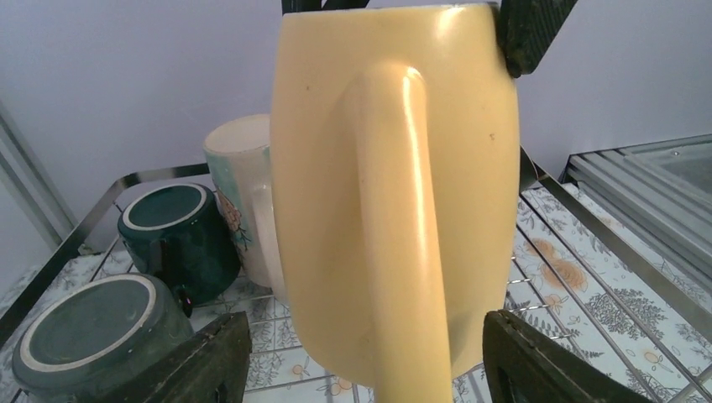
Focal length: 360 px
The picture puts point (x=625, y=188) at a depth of 18.8 inches.
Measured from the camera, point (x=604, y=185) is 19.3 inches away.
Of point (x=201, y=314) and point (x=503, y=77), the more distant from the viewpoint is point (x=201, y=314).
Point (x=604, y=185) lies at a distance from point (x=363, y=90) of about 21.2 inches.
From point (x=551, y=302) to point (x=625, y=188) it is 9.8 inches.
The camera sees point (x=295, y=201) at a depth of 3.3 inches.
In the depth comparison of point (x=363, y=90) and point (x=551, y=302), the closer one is point (x=363, y=90).
